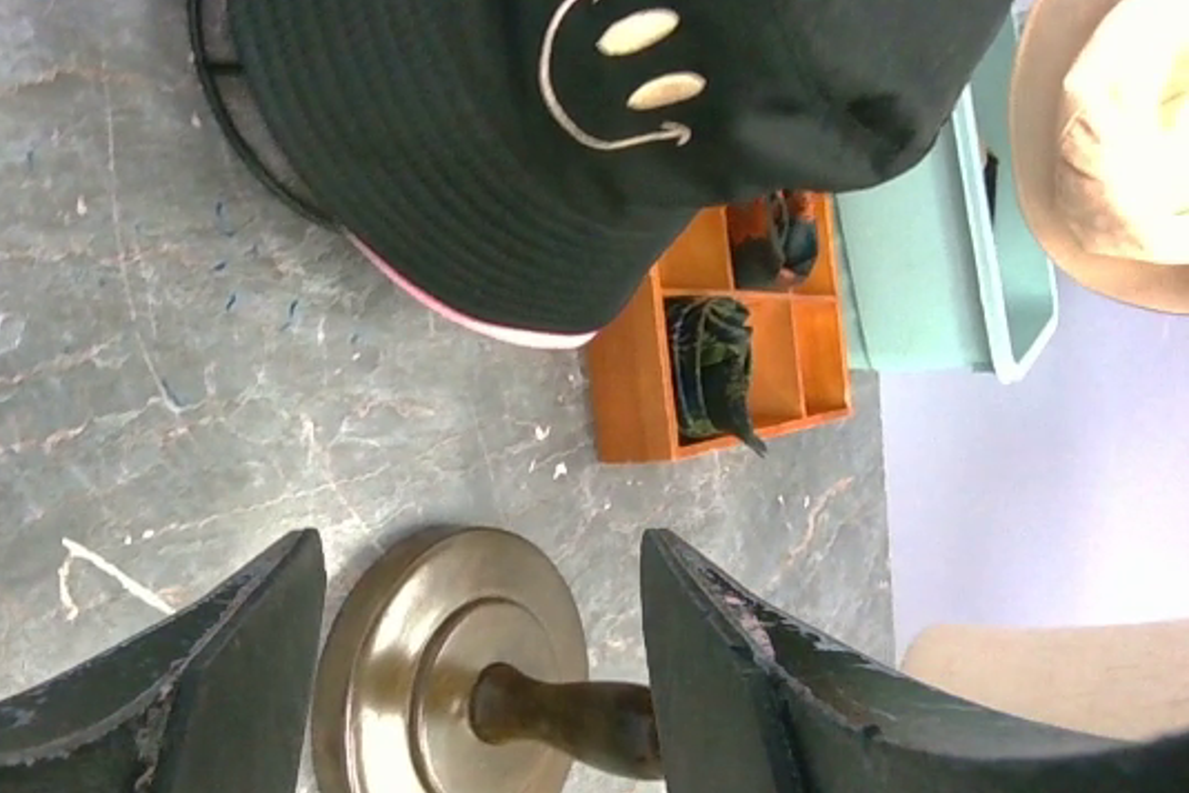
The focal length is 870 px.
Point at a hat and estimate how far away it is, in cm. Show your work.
Pixel: (510, 85)
Endpoints: (263, 114), (947, 114)
Apparent size = 947 − 263 = 684 px
True size ≈ 19.6 cm
Depth = focal length × true size / apparent size = 870 × 19.6 / 684 = 24.9 cm
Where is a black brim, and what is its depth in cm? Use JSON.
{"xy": [367, 89], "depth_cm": 24.4}
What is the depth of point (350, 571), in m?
0.36
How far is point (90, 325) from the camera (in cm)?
28.5
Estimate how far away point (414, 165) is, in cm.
25.9
